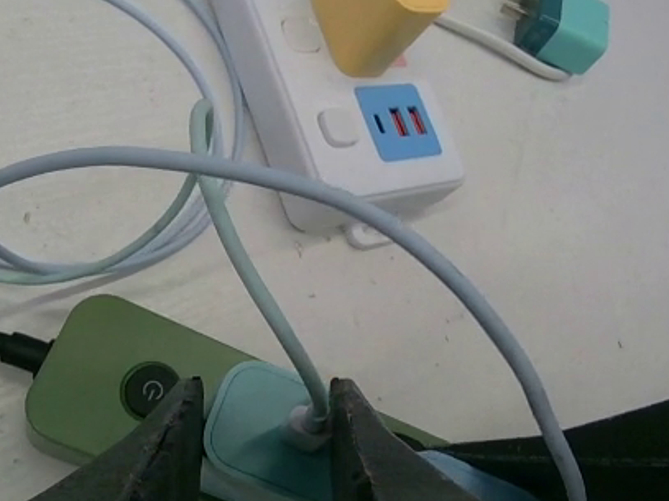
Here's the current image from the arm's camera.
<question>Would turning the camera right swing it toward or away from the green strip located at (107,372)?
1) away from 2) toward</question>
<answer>1</answer>
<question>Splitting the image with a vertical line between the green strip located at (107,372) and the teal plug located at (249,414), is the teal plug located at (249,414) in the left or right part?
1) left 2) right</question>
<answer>2</answer>
